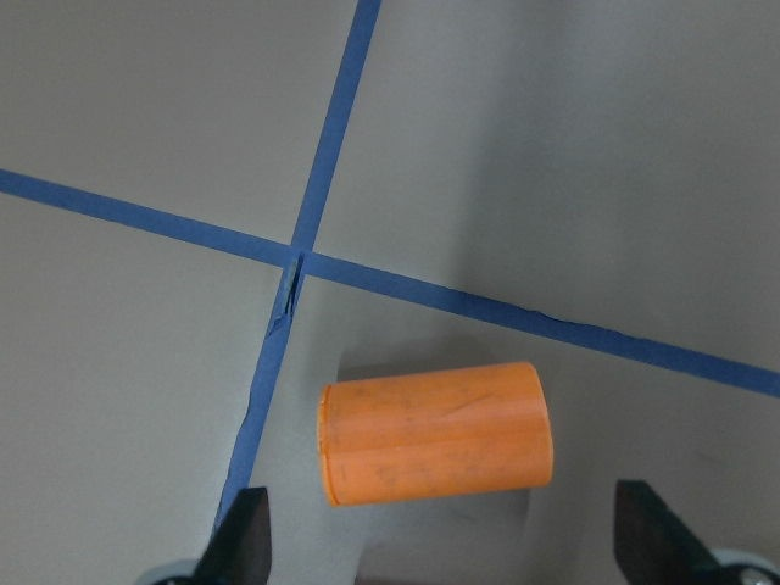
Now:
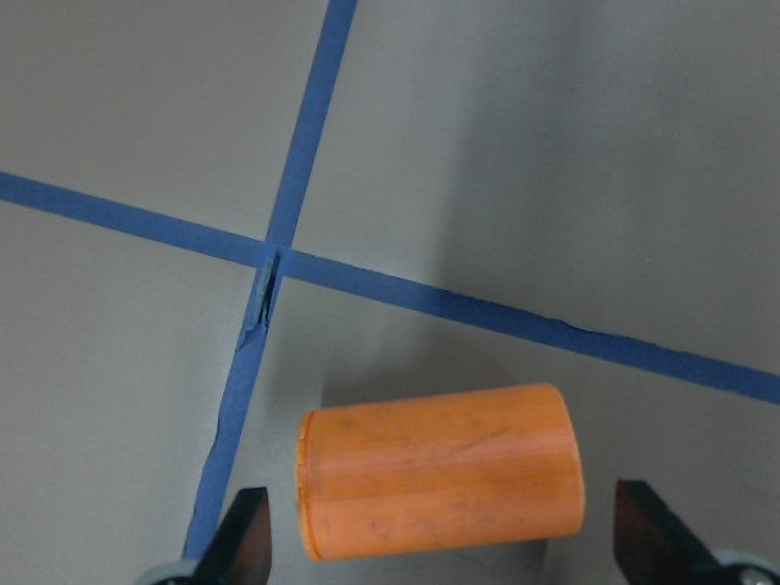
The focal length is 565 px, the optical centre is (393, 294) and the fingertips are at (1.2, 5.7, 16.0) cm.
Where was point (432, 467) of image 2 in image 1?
[429, 424]
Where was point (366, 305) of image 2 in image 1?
[377, 299]
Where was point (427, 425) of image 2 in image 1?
[424, 392]
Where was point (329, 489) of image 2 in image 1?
[345, 441]
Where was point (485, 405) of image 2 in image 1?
[472, 377]
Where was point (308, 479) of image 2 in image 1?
[328, 434]
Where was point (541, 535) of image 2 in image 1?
[520, 484]
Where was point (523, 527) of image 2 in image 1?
[504, 475]
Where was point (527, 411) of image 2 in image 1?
[506, 381]
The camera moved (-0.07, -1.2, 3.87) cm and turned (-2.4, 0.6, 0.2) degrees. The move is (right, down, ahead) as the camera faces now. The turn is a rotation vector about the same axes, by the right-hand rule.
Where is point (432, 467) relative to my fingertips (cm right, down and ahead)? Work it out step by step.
Same point in image 1: (429, 424)
Lens distortion: small
Corrected for the turn = (429, 424) rotated by (2.4, -0.6, -0.2) degrees = (423, 399)
Shift in y = 399 − 467 = -68 px
Pixels from centre = 399 − 294 = 105 px
Depth = (focal length × move down − pixels from centre × move ahead) ÷ shift = (565 × (-1.2) − 105 × 3.87) ÷ (-68) = (-678 − 406.35) ÷ (-68) = -1084.35 ÷ (-68) = 15.9 cm
Right of the camera = (x − centre x) × depth ÷ focal length = (432 − 393) × 15.9 ÷ 565 = 1.1 cm
Down from the camera = (y − centre y) × depth ÷ focal length = (467 − 294) × 15.9 ÷ 565 = 4.9 cm
From the fingertips = (right, down, depth) − fingertips = (1.1, 4.9, 15.9) − (1.2, 5.7, 16.0) = (-0.1, -0.8, -0.1) cm
Between the fingers? yes
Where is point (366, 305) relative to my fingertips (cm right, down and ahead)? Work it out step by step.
Same point in image 1: (377, 299)
Lens distortion: small
Corrected for the turn = (377, 299) rotated by (2.4, -0.6, -0.2) degrees = (371, 275)
Shift in y = 275 − 305 = -30 px
Pixels from centre = 275 − 294 = -19 px
Depth = (focal length × move down − pixels from centre × move ahead) ÷ shift = (565 × (-1.2) − (-19) × 3.87) ÷ (-30) = (-678 − (-73.53)) ÷ (-30) = -604.47 ÷ (-30) = 20.1 cm
Right of the camera = (x − centre x) × depth ÷ focal length = (366 − 393) × 20.1 ÷ 565 = -1.0 cm
Down from the camera = (y − centre y) × depth ÷ focal length = (305 − 294) × 20.1 ÷ 565 = 0.4 cm
From the fingertips = (right, down, depth) − fingertips = (-1.0, 0.4, 20.1) − (1.2, 5.7, 16.0) = (-2.2, -5.3, 4.1) cm
Between the fingers? no
